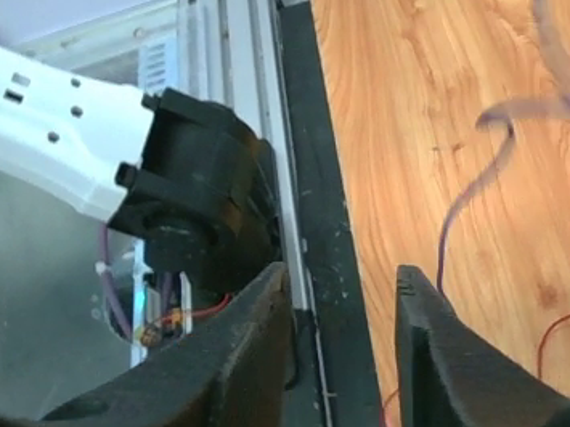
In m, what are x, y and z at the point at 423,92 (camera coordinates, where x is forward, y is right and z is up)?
(0.528, 0.109, 0.095)

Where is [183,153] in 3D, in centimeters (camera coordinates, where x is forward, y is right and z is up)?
(38.4, -5.3, 3.3)

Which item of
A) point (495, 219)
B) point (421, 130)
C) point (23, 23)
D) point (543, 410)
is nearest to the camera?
point (543, 410)

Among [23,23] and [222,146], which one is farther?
[23,23]

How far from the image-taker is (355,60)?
568mm

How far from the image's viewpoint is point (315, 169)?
0.54 metres

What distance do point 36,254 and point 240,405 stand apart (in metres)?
0.52

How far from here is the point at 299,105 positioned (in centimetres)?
58.4

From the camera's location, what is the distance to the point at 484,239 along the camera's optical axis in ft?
1.47

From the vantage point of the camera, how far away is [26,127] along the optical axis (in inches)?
14.02

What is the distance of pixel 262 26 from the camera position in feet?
2.05

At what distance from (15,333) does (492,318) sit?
1.157ft

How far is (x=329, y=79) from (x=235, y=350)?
0.49m

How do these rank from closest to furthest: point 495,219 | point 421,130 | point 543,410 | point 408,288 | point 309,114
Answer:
point 543,410 < point 408,288 < point 495,219 < point 421,130 < point 309,114

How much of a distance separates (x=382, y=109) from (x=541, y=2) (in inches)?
6.20

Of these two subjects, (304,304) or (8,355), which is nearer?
(304,304)

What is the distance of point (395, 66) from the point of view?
549 mm

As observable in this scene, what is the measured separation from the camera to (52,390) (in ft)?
1.68

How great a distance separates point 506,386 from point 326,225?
1.410 feet

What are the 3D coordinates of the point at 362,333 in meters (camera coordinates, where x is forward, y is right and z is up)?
(0.459, 0.053, -0.079)

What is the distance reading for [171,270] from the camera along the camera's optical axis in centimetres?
42.8

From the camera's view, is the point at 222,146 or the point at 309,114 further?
the point at 309,114

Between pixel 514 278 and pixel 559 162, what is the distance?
92mm
